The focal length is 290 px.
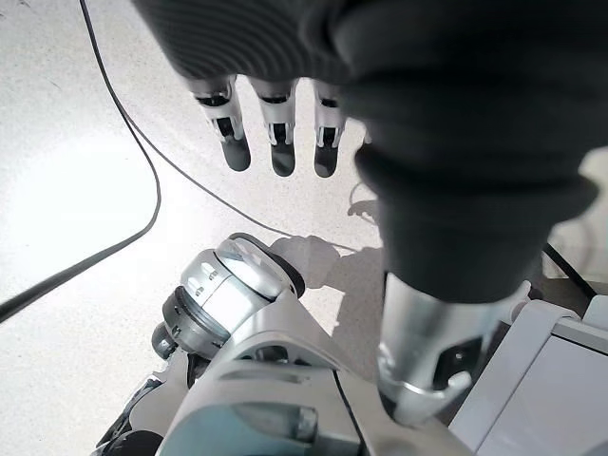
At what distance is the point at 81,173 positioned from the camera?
54.0cm

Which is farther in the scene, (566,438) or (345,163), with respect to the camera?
(345,163)

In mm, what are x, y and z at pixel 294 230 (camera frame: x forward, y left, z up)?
(631, 12, 45)

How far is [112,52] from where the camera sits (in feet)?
1.807

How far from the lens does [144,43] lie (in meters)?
0.561

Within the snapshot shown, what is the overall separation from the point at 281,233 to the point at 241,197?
11.2cm

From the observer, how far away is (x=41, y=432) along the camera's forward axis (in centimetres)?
52.7

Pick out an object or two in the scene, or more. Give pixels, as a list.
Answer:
- black cable (159, 198)

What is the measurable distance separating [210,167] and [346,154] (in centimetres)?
29.4

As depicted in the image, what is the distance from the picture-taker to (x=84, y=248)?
54.2 centimetres

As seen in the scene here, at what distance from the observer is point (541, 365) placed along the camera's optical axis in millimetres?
521

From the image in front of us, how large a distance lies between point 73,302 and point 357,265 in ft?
1.839

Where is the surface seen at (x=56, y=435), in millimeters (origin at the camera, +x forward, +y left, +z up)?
(532, 442, -334)

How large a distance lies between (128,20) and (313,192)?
470 mm

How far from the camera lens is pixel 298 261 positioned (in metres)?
0.634

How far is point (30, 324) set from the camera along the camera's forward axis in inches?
20.78
